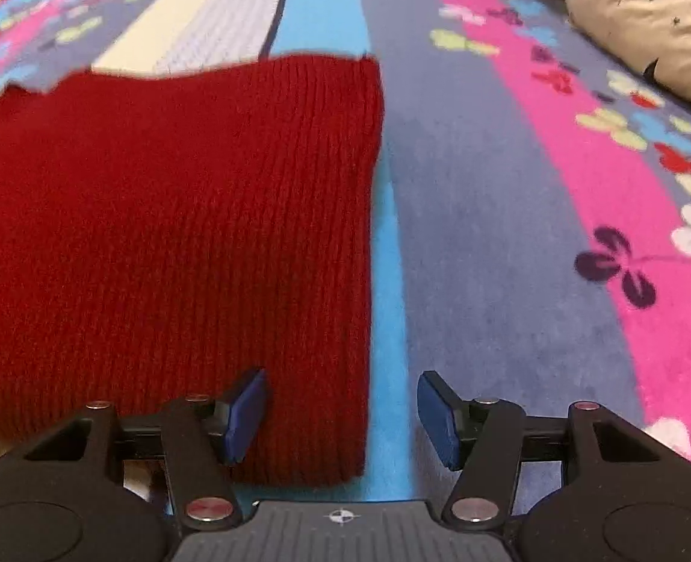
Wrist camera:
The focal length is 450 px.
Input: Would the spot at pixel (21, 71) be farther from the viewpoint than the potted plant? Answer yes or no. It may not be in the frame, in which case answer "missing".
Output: missing
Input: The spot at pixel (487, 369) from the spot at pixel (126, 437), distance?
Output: 17 cm
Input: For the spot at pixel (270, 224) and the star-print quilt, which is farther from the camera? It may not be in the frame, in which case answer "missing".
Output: the star-print quilt
